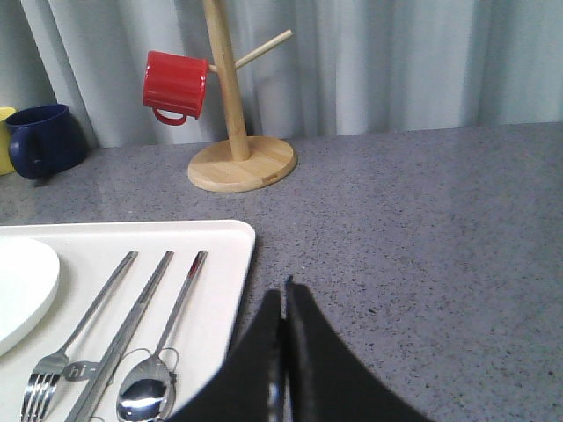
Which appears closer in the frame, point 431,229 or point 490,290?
point 490,290

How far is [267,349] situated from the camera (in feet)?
0.27

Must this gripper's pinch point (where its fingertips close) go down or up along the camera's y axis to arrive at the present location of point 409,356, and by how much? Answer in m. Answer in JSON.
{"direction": "down", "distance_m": 0.081}

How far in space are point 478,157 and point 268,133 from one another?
0.29 metres

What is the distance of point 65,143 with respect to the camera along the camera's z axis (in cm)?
63.5

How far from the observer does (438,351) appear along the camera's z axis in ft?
1.04

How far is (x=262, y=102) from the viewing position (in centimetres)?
64.0

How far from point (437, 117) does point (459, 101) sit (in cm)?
3.5

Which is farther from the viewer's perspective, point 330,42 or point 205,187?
point 330,42

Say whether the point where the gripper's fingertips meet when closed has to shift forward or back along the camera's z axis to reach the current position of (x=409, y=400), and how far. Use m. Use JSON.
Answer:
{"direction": "forward", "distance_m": 0.171}

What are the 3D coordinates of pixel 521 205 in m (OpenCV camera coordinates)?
(0.253, 0.005, 0.456)

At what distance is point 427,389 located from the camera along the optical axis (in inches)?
11.49

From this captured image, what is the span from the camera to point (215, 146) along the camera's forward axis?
63.1cm

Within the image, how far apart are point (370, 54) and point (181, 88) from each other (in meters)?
0.26

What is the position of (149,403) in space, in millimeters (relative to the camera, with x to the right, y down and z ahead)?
(-90, 140, 302)

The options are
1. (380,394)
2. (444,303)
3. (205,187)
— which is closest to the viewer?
(380,394)

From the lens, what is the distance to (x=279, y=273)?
405 mm

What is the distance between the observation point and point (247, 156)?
58.5 cm

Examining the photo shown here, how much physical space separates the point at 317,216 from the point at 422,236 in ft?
0.37

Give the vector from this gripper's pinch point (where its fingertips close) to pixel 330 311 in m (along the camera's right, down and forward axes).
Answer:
(0.040, 0.060, 0.242)

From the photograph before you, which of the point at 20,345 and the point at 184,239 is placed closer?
the point at 20,345

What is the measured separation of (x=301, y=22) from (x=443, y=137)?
0.25 meters

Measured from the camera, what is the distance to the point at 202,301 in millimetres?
384

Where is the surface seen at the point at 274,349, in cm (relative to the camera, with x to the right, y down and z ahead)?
(-0.1, 2.9, 8.4)

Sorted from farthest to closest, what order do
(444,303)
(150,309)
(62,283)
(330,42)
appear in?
1. (330,42)
2. (62,283)
3. (150,309)
4. (444,303)

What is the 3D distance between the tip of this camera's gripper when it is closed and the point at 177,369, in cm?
24.5

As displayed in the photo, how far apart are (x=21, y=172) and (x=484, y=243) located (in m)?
0.58
